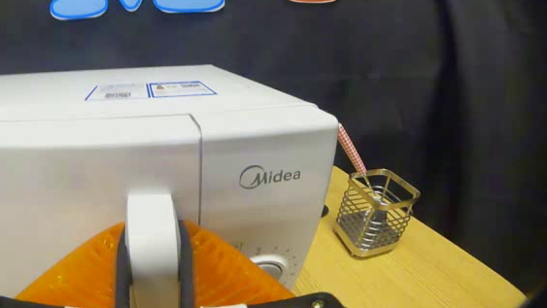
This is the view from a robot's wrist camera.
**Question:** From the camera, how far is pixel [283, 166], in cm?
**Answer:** Looks like 14.6 cm.

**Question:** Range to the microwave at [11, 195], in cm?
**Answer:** 10.1 cm or so.

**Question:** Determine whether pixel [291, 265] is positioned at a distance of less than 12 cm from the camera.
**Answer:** no

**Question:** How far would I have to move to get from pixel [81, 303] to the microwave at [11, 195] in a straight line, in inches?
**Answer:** Looks like 2.7 in.

